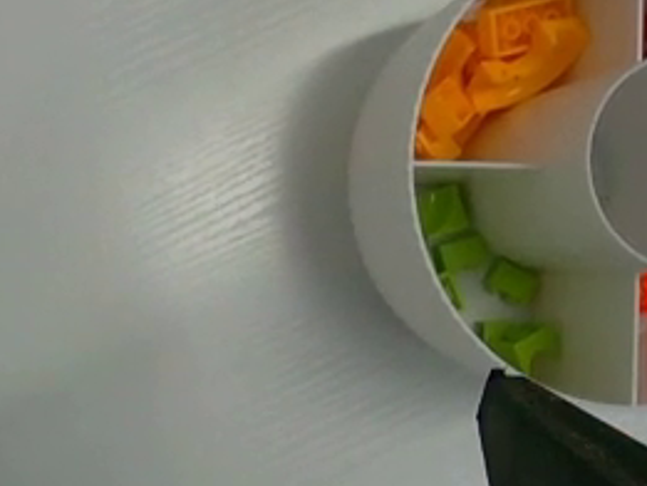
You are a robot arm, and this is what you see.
point (588, 393) distance from lens - 327 mm.
nearer item, point (489, 435) vs point (323, 331) - Point (489, 435).
point (531, 105) camera distance - 330 mm.
Euclidean point (323, 331)–point (291, 348) - 14 mm.
point (115, 26) range from camera - 357 mm.
camera-to-point (291, 348) distance - 372 mm.
point (30, 370) range from camera - 348 mm.
true distance point (588, 393) to point (30, 370) - 196 mm.
